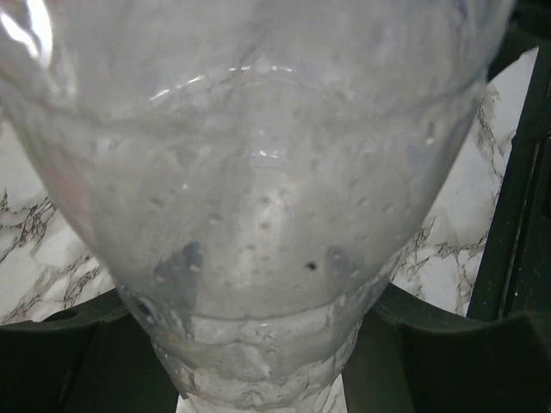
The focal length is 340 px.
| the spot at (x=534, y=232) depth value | 344 millimeters. |
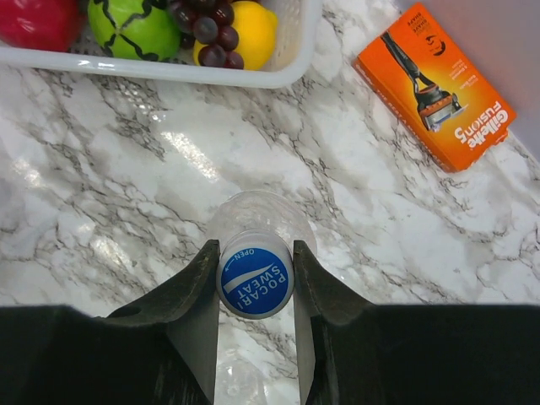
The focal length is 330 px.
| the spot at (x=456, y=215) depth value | 398 millimeters. |
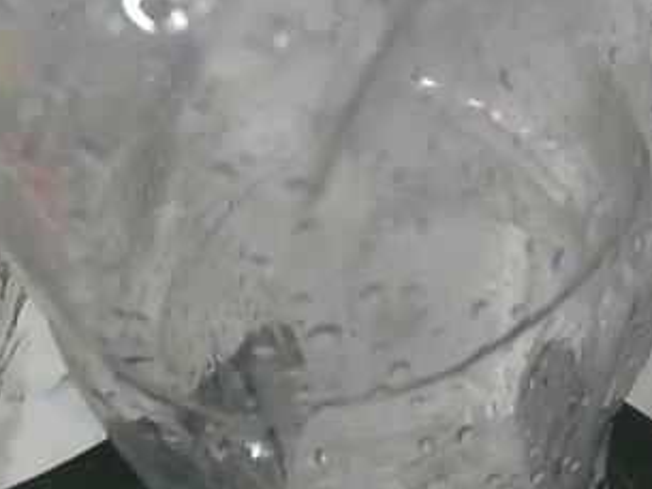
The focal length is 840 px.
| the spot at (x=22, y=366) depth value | 305 millimeters. |
